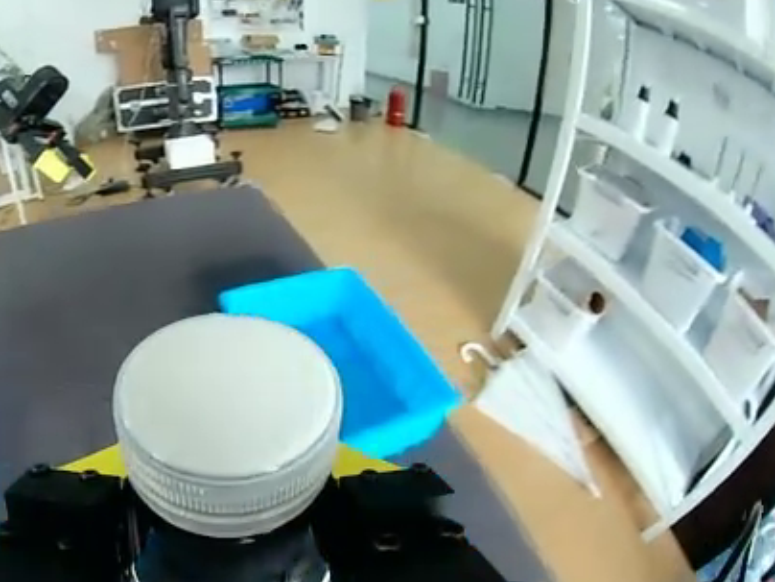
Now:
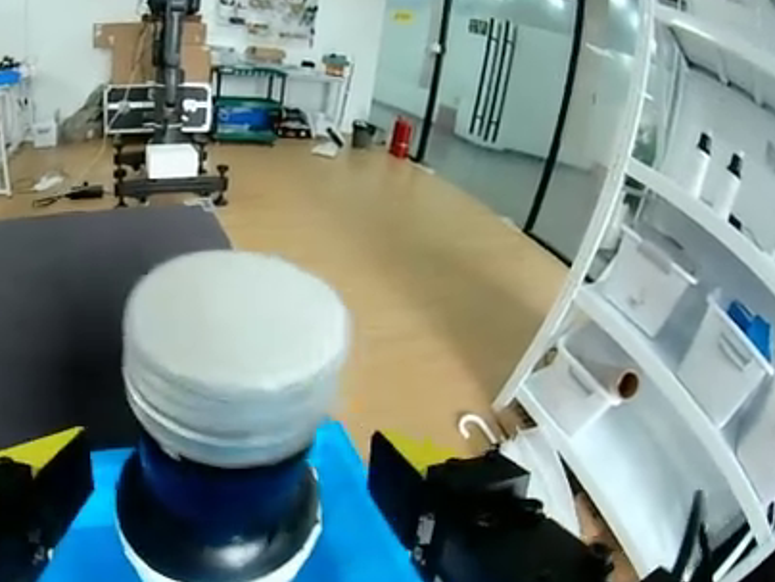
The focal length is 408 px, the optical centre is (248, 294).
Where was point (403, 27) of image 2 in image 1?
[387, 2]
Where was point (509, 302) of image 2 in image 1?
[503, 248]
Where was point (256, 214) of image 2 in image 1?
[270, 192]
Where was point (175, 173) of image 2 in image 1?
[195, 163]
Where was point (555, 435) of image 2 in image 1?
[544, 353]
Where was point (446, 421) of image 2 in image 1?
[450, 350]
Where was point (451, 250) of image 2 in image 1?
[449, 207]
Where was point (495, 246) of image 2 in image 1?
[491, 200]
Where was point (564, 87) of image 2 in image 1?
[542, 48]
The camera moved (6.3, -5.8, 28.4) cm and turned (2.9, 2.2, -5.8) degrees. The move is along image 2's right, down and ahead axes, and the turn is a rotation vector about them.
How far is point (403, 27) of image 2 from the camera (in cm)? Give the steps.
In image 1: (387, 2)
Lens distortion: too large to triangulate
Estimated depth ≈ 355.9 cm
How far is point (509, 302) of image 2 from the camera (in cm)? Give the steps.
In image 1: (503, 248)
Lens distortion: too large to triangulate
Estimated depth ≈ 184.7 cm
